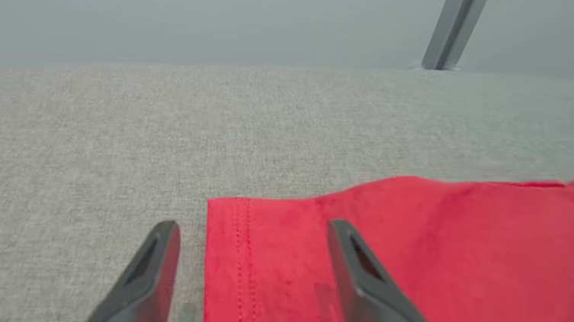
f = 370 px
- So how far away from us is the surface at (562,304) in this picture? No need to be exact.
- 0.14 m.
- How far away does the surface at (525,11) sit from the point where this was shot? No need to be exact.
- 0.60 m.
- So how far away from us is the surface at (251,231) in this picture? No need to be exact.
- 0.16 m.
